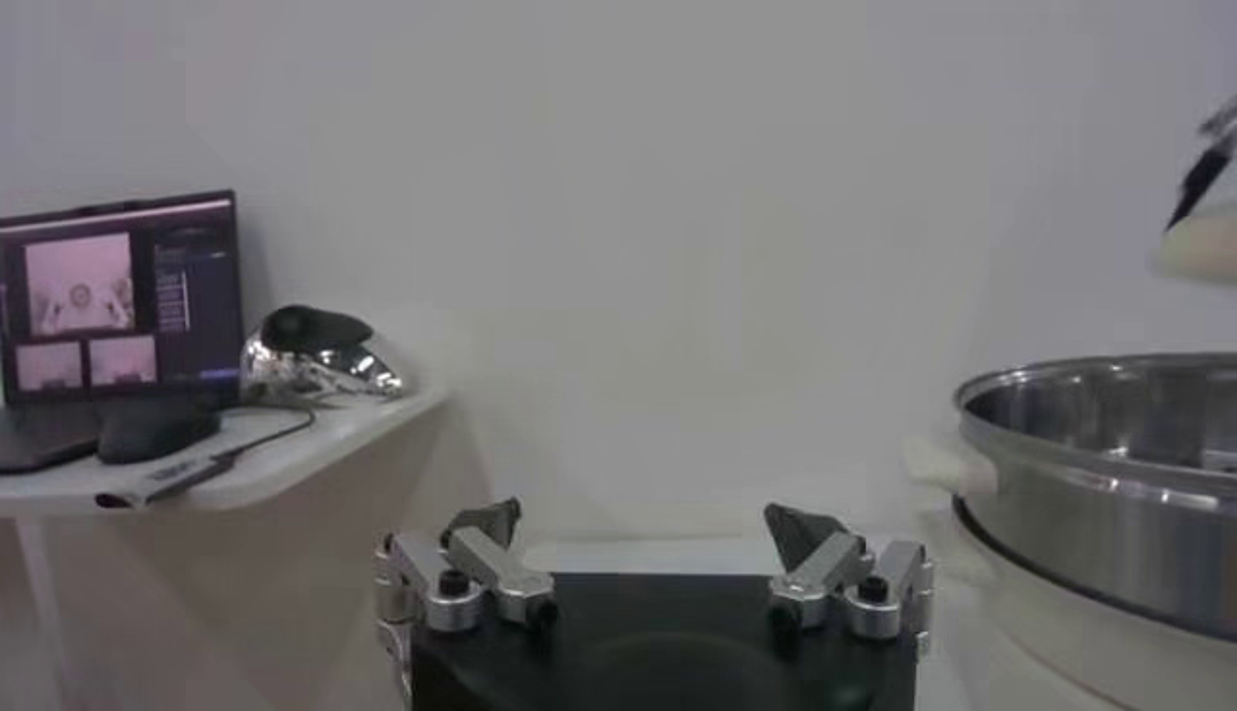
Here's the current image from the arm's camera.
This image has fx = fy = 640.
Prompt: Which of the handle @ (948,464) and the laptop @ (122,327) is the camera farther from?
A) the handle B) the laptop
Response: B)

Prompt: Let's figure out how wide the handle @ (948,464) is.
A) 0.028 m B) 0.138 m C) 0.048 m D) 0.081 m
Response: C)

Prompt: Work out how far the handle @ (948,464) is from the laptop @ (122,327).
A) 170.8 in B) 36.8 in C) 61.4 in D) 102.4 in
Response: B)

